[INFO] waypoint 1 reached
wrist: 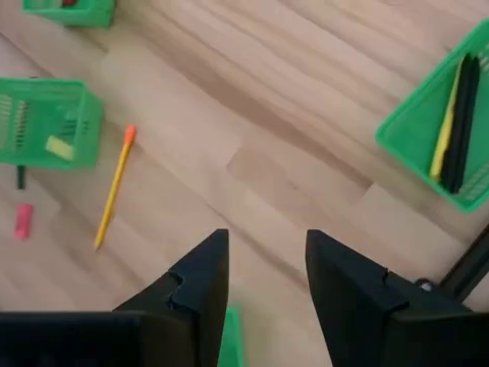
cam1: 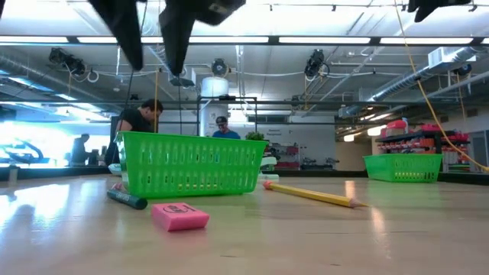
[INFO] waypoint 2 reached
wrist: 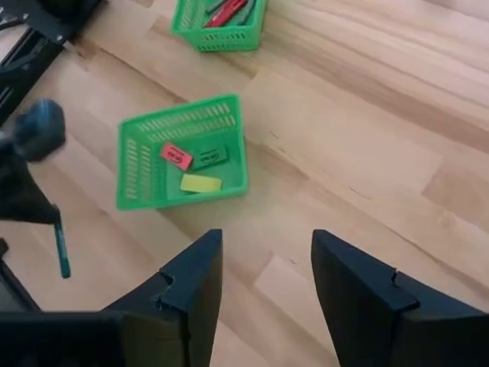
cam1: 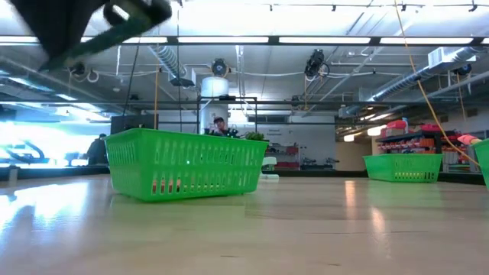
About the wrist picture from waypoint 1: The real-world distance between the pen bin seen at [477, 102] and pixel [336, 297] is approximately 37.3 cm.
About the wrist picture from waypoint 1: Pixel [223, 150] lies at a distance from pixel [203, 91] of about 8.3 cm.
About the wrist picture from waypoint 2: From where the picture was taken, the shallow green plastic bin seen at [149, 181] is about 42.1 cm away.
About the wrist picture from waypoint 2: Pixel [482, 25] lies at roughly 37.1 cm from the camera.
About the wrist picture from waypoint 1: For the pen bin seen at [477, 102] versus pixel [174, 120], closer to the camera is the pen bin seen at [477, 102].
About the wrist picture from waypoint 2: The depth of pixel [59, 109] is 28.4 cm.
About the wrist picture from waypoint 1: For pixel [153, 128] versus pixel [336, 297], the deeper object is pixel [153, 128].
